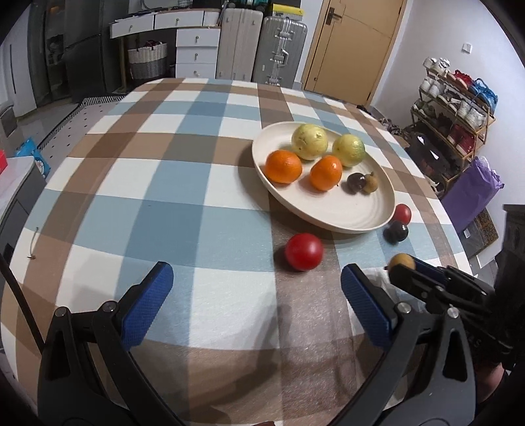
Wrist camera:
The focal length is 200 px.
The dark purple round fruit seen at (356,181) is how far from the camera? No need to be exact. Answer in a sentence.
Looking through the camera, the dark purple round fruit seen at (356,181) is about 23 centimeters away.
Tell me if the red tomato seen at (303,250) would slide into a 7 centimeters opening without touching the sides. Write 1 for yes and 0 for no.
1
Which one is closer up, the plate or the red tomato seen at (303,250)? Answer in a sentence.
Comparing the plate and the red tomato seen at (303,250), the smaller distance from the camera belongs to the red tomato.
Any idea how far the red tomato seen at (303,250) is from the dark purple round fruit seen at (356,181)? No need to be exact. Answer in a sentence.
Between the red tomato seen at (303,250) and the dark purple round fruit seen at (356,181), the distance is 13 centimeters.
